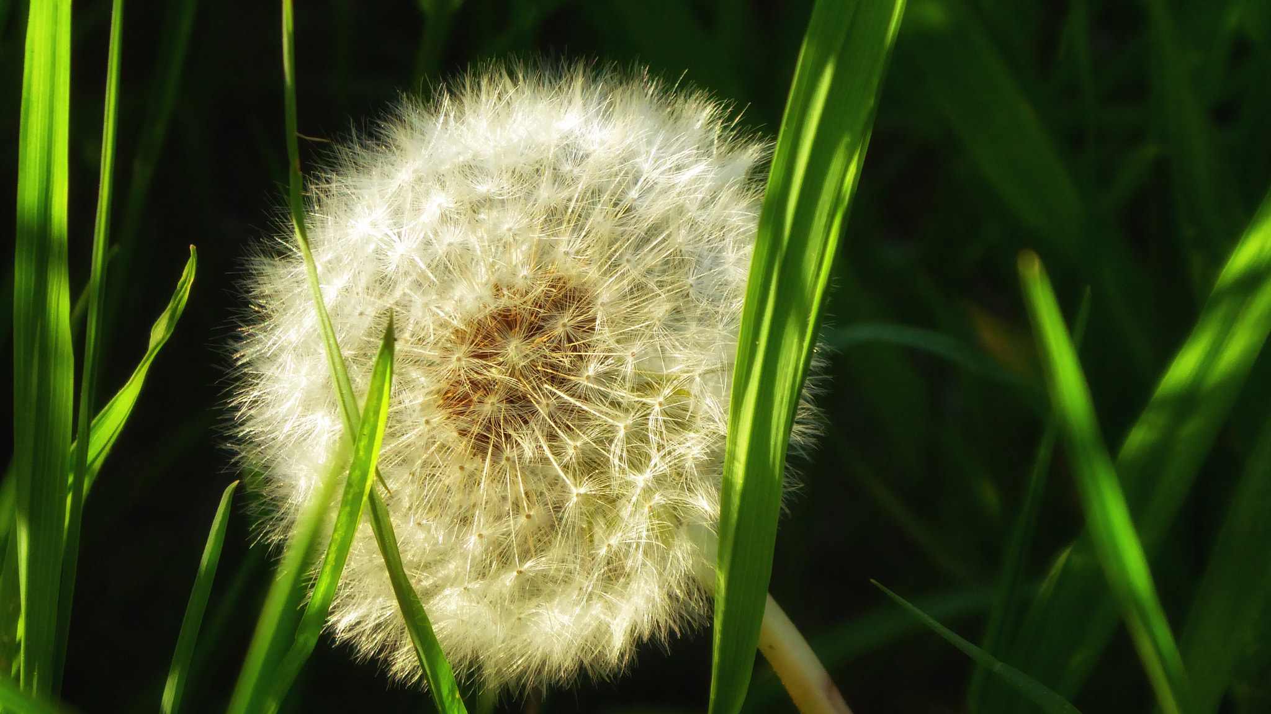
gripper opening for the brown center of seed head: 11 mm
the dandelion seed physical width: 45 mm
